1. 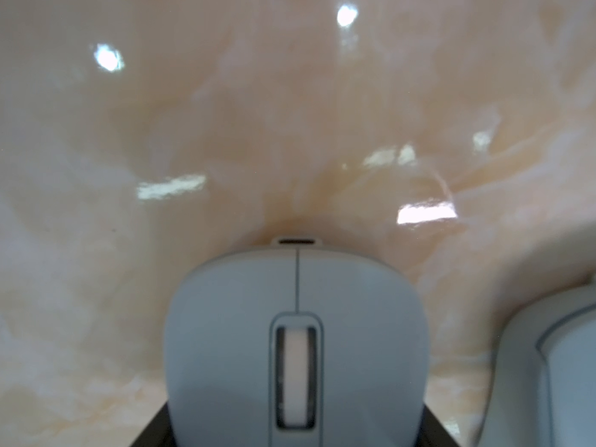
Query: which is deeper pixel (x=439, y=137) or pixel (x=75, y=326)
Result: pixel (x=75, y=326)
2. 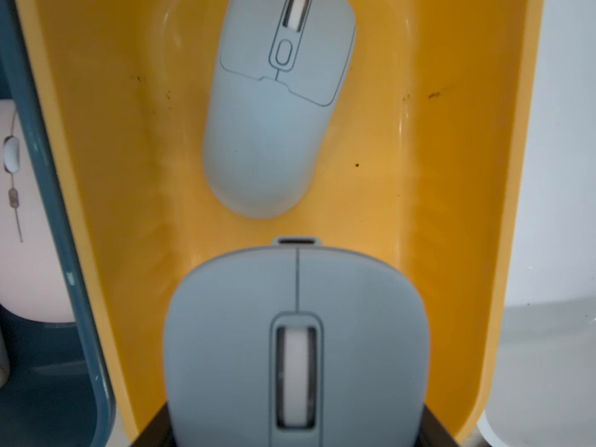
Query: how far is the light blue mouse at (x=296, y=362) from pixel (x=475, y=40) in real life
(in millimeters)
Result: 128 mm
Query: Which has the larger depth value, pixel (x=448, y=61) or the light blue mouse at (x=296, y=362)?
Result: pixel (x=448, y=61)
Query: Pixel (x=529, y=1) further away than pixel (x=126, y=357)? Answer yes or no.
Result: no
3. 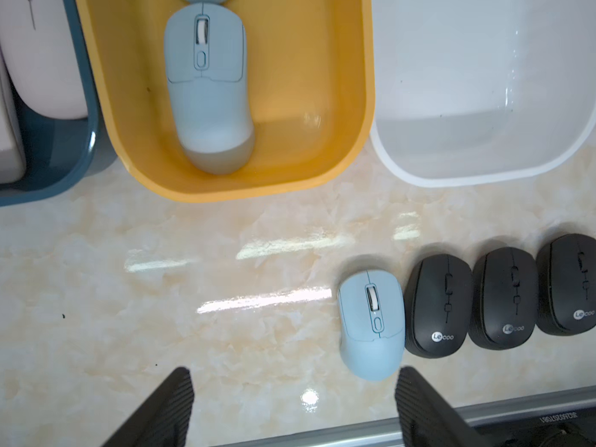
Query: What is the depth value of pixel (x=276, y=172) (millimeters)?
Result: 235 mm
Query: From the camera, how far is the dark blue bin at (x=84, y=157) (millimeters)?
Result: 171 mm
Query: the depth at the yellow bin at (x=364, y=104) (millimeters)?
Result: 176 mm
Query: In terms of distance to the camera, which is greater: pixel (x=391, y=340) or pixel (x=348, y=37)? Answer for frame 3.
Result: pixel (x=391, y=340)
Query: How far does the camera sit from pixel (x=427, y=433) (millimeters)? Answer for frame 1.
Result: 63 mm
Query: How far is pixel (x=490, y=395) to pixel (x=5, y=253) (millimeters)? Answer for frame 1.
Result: 153 mm
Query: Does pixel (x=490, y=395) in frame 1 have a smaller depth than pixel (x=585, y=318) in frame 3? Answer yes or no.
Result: yes
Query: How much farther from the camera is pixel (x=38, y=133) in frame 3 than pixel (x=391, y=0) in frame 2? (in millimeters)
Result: 80 mm
